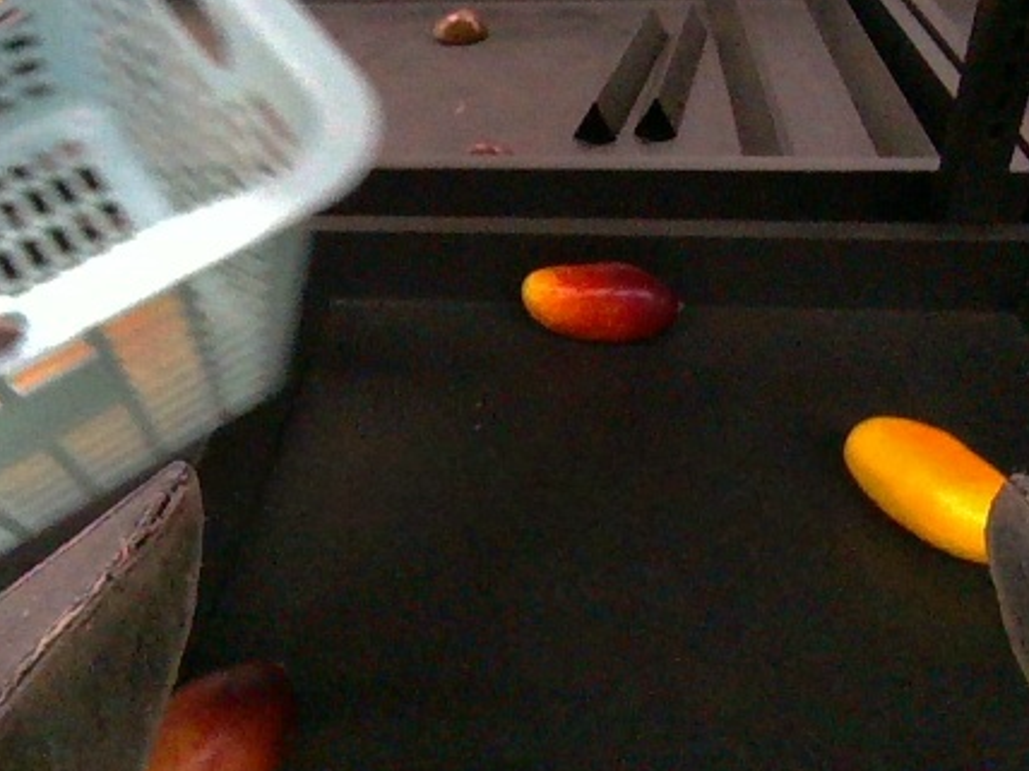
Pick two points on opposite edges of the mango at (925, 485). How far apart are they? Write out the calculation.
True size ≈ 6.3 cm
Edges: (900, 524), (956, 440)
Size in pixels = √((956 − 900)² + (524 − 440)²) = 101 px
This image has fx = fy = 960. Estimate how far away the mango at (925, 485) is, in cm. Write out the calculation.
Distance from the camera = focal length × true size ÷ size in pixels = 960 × 6.3 ÷ 101 = 59.9 cm
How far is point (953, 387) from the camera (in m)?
0.720
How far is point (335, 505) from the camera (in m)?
0.643
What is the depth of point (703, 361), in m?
0.757
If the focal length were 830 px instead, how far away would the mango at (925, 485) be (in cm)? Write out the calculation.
Distance from the camera = focal length × true size ÷ size in pixels = 830 × 6.3 ÷ 101 = 51.8 cm
